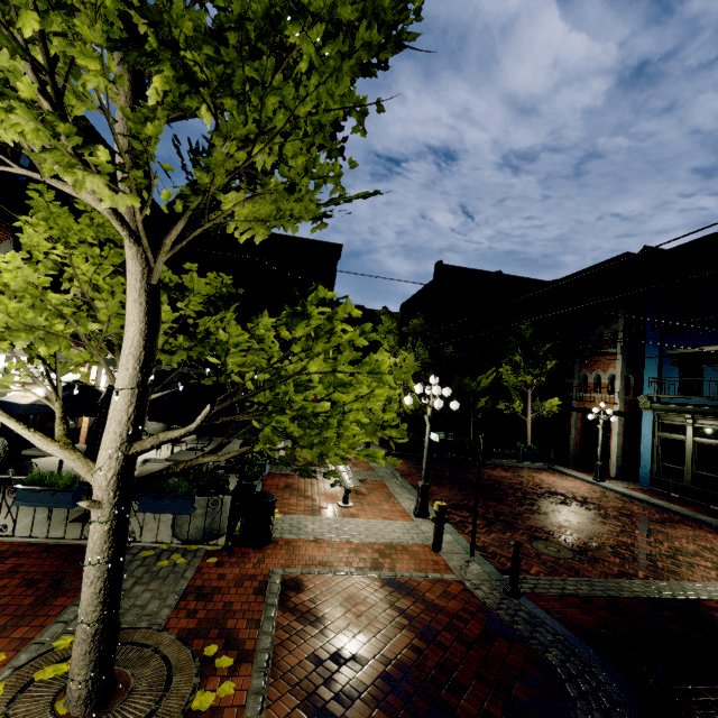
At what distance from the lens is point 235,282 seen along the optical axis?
23141mm

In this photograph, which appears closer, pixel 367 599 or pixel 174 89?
pixel 174 89

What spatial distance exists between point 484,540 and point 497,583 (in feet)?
7.82

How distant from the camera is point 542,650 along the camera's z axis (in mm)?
4883

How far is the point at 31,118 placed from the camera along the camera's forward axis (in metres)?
1.90

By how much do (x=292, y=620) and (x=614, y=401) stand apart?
2009 centimetres

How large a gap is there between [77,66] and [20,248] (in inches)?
373

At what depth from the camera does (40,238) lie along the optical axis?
345 cm

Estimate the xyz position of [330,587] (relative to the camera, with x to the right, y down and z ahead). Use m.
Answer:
(-0.45, 3.63, 5.71)

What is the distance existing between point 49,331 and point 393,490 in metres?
10.2

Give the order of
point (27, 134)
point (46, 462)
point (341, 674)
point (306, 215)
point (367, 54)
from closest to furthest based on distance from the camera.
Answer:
point (27, 134)
point (367, 54)
point (306, 215)
point (341, 674)
point (46, 462)

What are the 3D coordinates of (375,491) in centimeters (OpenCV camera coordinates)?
(51, 415, 1121)

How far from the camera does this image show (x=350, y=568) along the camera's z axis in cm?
637

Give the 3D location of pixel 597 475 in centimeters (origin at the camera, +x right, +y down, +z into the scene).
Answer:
(1113, 542, 1677)

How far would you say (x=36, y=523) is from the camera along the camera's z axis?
671cm

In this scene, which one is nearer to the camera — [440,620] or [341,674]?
[341,674]

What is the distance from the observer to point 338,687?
3830 millimetres

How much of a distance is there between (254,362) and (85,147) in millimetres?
1614

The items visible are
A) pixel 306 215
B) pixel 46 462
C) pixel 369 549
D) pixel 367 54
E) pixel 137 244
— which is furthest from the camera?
pixel 46 462

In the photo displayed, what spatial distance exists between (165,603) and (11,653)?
4.94 ft

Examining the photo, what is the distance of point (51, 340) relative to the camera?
125 inches

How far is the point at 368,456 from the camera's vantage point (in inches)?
125

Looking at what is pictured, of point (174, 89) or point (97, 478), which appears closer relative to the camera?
point (174, 89)
